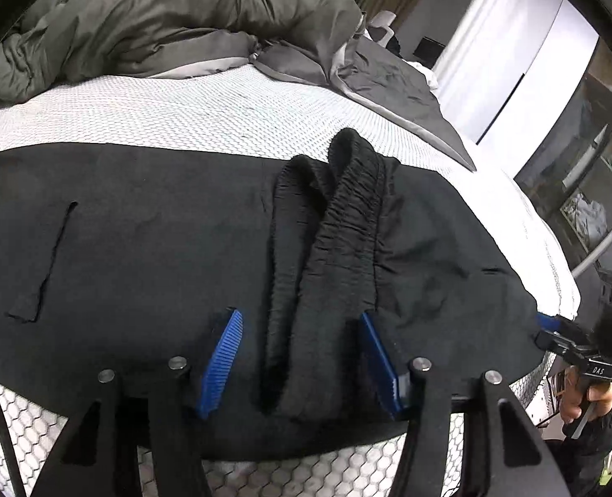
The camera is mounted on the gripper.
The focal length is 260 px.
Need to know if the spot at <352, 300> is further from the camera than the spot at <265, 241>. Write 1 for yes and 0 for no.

0

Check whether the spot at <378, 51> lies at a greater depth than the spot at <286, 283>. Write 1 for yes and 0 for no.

1

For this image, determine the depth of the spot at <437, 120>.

61.5 centimeters

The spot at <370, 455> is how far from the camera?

11.0 centimeters

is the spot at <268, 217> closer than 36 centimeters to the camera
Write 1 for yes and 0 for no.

1

